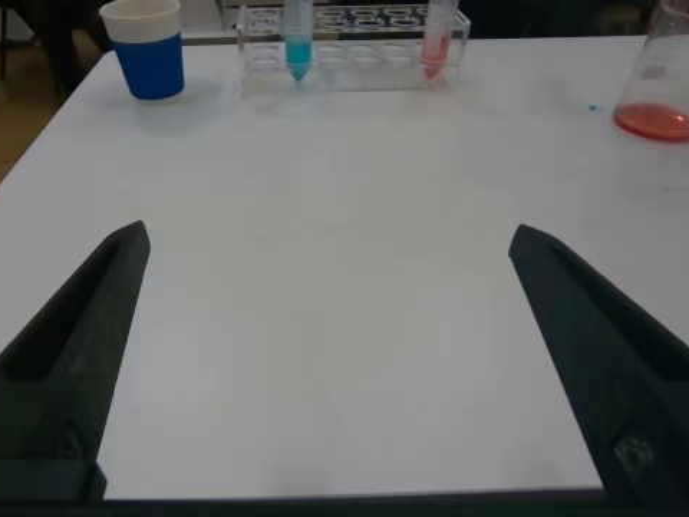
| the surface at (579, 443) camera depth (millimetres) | 240 |
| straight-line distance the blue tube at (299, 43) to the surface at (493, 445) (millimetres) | 410 |
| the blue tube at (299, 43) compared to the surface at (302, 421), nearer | surface at (302, 421) |
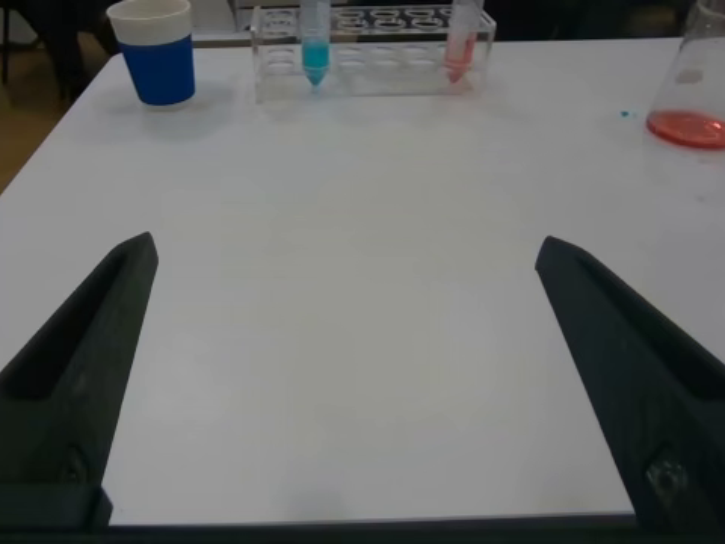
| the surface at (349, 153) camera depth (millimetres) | 432 |
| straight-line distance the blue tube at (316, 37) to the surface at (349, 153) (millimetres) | 133 |
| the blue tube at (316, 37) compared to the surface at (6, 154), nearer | blue tube at (316, 37) |
